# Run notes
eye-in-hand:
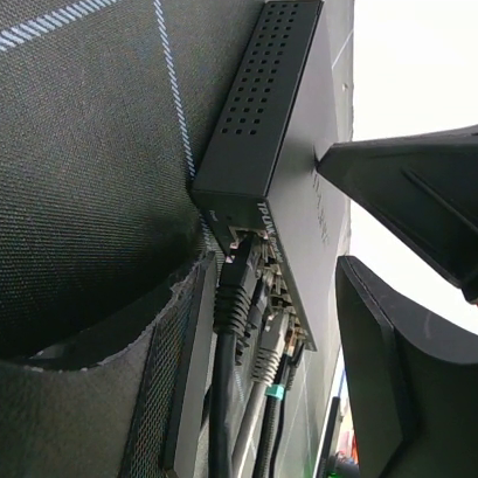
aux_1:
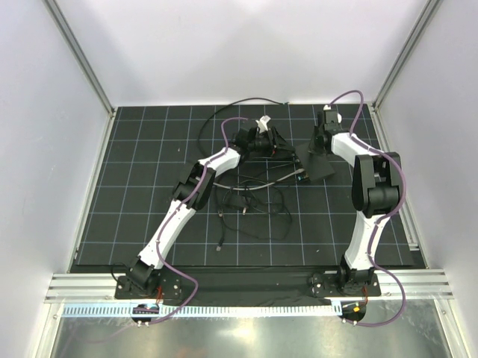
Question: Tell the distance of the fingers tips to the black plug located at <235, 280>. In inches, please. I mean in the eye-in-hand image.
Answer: 0.6

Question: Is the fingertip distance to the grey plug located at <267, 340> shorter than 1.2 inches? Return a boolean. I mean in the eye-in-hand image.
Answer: false

